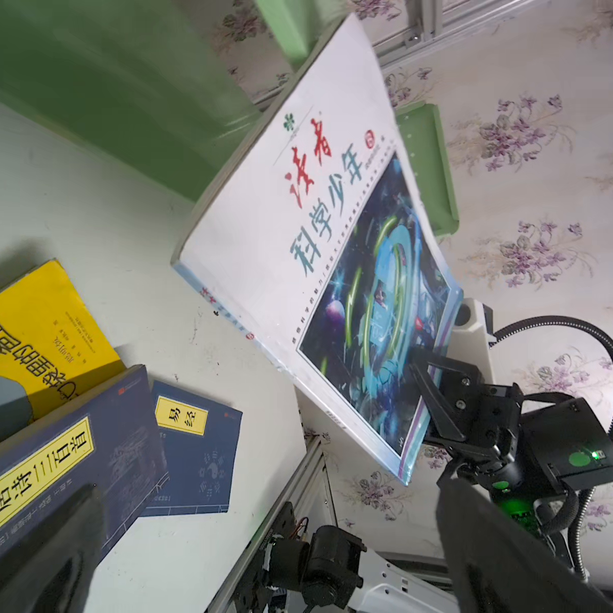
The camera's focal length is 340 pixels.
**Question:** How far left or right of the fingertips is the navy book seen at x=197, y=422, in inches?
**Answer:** 4.0 to the left

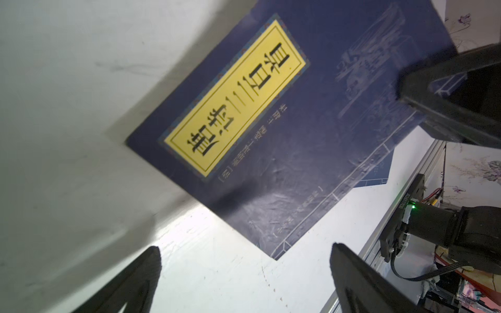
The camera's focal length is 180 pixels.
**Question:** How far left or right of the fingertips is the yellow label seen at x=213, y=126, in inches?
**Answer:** 0.8 to the left

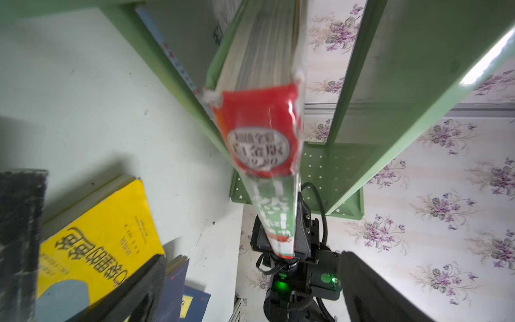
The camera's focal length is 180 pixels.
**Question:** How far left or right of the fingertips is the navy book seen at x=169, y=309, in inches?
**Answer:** 5.1 to the left

